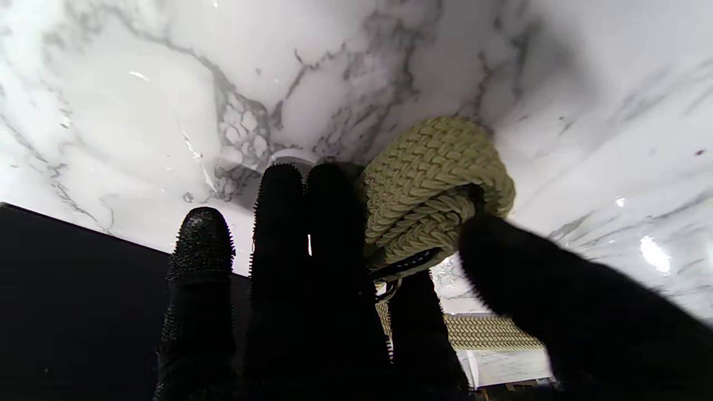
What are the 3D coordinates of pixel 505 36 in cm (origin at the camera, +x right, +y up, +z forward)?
(4.6, 5.0, 9.0)

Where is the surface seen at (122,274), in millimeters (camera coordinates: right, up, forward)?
(-122, -38, 163)

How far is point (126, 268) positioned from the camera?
0.544ft

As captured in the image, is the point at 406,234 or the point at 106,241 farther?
the point at 106,241

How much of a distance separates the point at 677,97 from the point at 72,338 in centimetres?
26.9

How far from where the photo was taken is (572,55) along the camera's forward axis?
0.313 feet

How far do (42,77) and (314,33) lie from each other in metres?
0.087

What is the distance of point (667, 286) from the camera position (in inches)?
10.64

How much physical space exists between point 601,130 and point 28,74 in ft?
0.667

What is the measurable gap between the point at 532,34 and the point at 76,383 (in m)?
0.224

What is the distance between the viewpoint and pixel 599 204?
0.529 feet

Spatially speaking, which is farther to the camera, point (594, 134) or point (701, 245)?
point (701, 245)

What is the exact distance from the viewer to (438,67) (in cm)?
9.7

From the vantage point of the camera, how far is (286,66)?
95 mm

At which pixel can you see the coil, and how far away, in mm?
[428,183], 94 mm

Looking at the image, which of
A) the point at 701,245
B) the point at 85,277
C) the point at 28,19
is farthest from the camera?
the point at 701,245

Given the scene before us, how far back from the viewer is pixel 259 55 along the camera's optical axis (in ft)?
0.300

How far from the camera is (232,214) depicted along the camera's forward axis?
0.157 m
